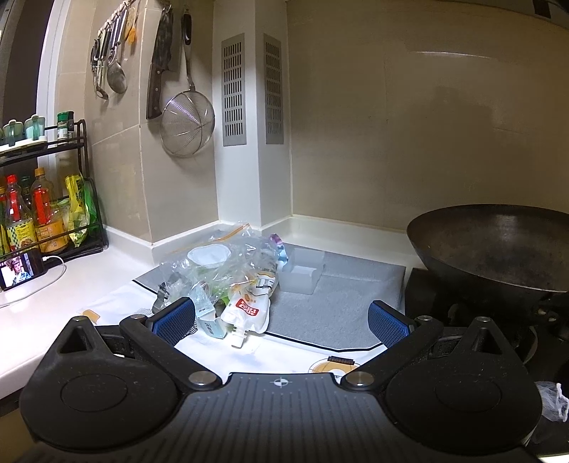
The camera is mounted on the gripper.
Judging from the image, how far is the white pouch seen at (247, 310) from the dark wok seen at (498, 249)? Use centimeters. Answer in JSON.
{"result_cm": 45}
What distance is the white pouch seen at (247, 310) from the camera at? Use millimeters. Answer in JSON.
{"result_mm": 356}
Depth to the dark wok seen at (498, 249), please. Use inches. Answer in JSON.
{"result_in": 15}
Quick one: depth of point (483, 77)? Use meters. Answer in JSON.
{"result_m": 0.39}
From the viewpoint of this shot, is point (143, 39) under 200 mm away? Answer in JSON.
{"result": false}
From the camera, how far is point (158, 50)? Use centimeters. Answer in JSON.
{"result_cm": 44}
